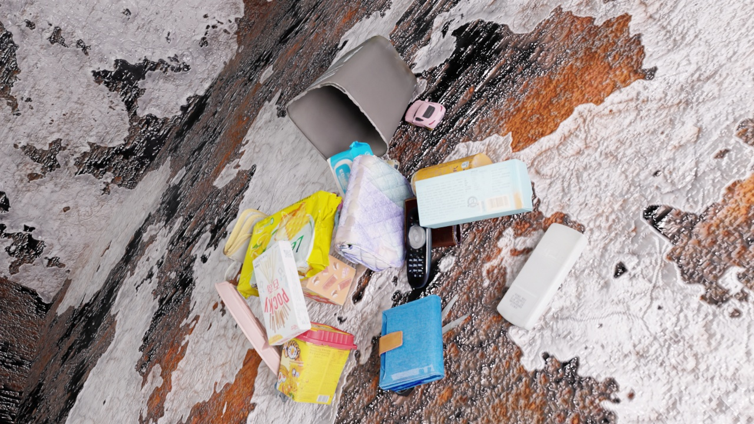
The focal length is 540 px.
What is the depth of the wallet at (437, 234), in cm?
92.7
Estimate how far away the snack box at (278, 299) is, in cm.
90.9
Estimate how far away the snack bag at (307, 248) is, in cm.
101.6
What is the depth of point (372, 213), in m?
0.94
